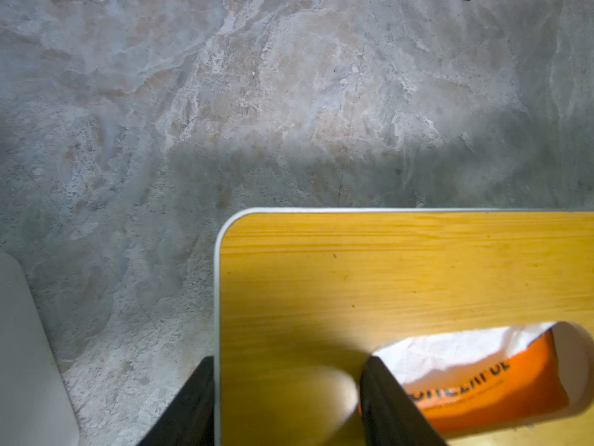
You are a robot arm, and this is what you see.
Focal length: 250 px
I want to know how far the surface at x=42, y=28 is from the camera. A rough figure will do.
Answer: 0.16 metres
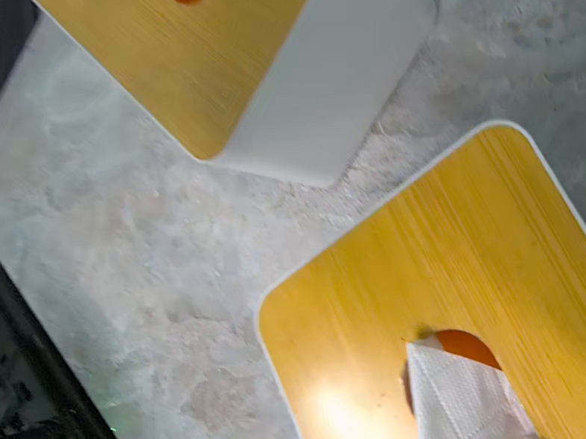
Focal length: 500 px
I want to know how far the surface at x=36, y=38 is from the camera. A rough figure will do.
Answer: 0.49 metres
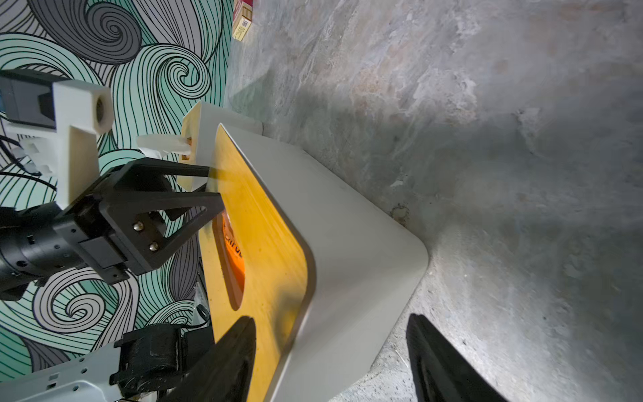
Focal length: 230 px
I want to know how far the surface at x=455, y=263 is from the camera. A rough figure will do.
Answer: 0.13 metres
